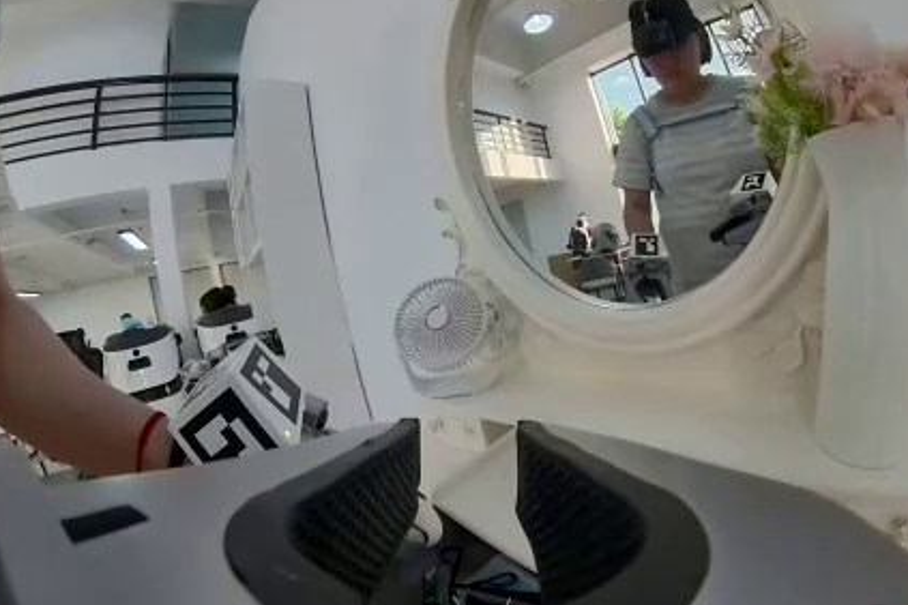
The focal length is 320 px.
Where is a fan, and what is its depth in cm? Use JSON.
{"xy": [447, 331], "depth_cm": 47.1}
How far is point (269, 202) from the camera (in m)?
1.058
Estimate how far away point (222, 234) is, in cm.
298.8
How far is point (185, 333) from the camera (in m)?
2.368
